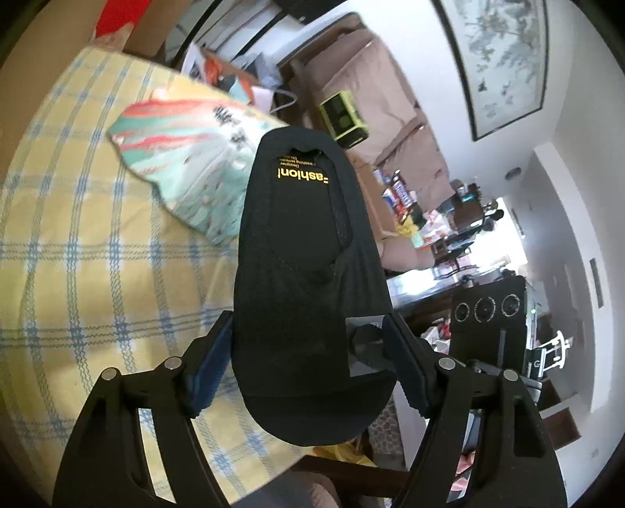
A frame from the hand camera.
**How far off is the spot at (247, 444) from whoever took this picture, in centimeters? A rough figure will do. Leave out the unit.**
12

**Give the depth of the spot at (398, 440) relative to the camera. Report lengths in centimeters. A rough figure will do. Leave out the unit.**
58

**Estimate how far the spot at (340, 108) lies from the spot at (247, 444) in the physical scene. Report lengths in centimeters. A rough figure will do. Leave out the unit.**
65

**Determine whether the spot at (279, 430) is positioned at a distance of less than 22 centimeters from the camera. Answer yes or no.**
yes

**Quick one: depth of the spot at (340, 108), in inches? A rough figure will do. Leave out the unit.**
21

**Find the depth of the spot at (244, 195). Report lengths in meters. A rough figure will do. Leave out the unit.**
0.20

